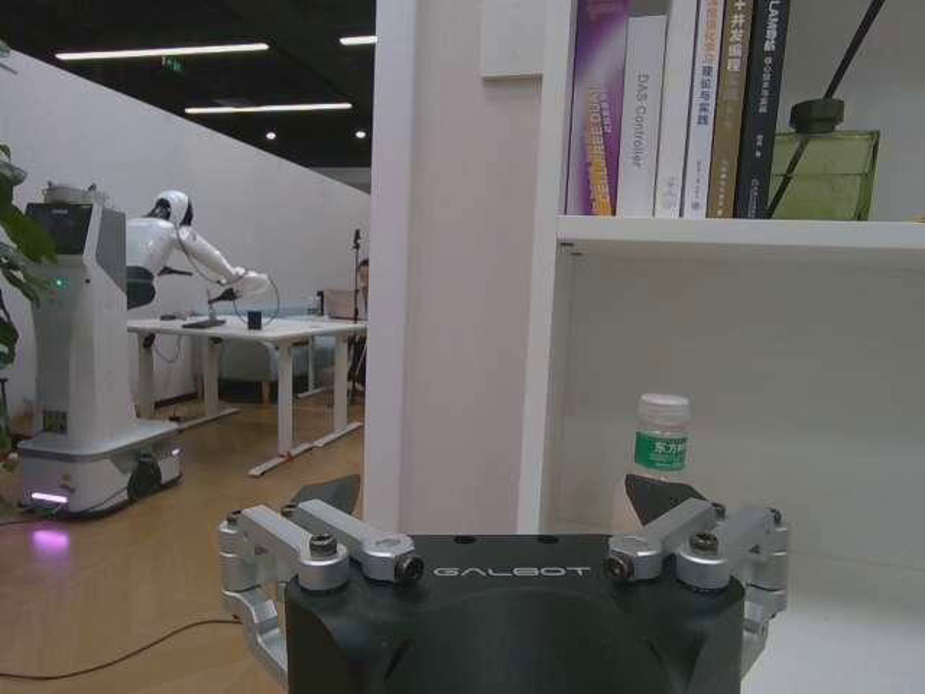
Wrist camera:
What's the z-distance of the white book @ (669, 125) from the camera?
46.4 centimetres

